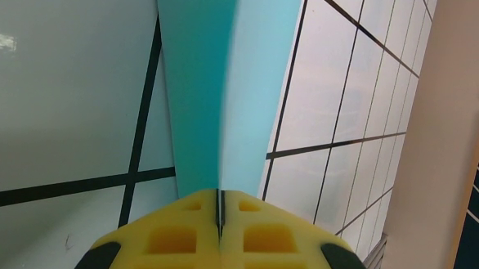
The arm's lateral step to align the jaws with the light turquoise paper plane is 0.3 cm to the right.
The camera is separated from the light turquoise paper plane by 13.1 cm.
